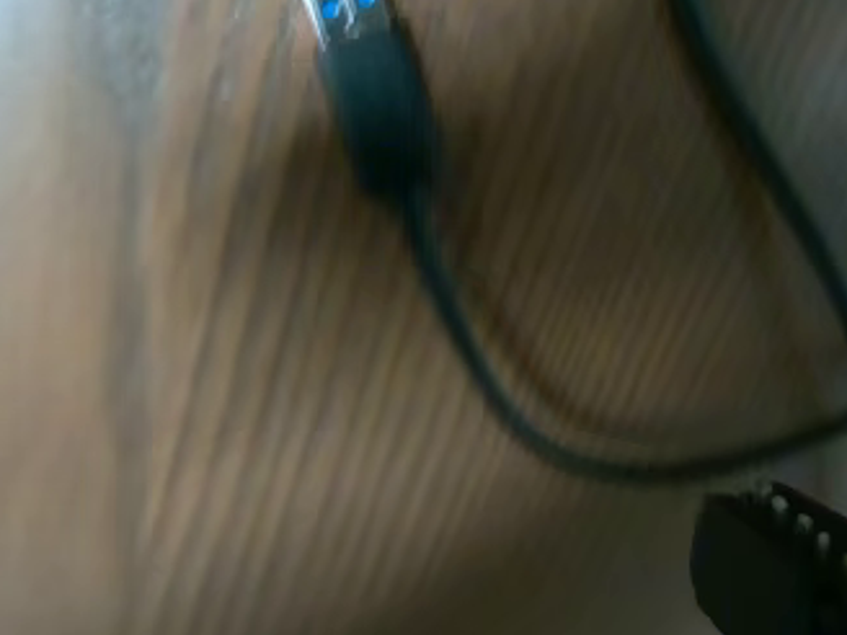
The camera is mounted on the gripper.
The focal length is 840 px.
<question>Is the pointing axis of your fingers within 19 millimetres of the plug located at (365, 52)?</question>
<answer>no</answer>
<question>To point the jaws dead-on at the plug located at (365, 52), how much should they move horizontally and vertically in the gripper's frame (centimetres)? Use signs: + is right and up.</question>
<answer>(1, 4)</answer>
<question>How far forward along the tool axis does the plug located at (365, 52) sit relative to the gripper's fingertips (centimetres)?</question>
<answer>7</answer>
